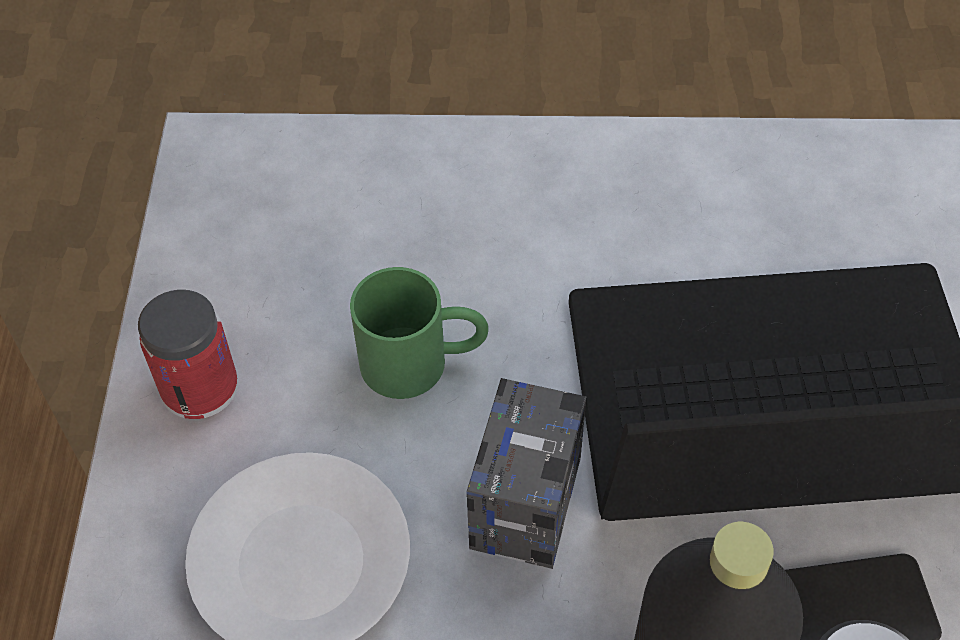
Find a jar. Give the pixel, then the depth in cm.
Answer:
(187,354), 101.3 cm

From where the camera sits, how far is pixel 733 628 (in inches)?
27.58

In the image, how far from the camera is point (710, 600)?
698mm

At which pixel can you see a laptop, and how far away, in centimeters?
(769, 369), 109.3 centimeters

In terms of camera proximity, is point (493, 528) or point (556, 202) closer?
point (493, 528)

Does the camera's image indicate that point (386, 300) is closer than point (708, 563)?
No

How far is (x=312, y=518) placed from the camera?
1032mm

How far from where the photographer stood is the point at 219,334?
103.6 centimetres

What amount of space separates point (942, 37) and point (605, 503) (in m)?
1.998

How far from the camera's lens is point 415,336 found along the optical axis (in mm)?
1030

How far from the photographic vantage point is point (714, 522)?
1.030 m

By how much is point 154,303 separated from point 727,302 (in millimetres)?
469

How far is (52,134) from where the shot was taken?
2555 mm

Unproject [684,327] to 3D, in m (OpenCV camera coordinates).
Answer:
(0.170, 0.006, 1.119)

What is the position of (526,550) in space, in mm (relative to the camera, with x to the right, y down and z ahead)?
(34, 170, 995)

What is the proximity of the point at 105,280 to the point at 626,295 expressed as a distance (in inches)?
56.95

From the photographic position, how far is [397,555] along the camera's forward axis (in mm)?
998

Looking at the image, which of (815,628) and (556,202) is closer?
(815,628)

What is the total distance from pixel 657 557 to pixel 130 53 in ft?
6.525
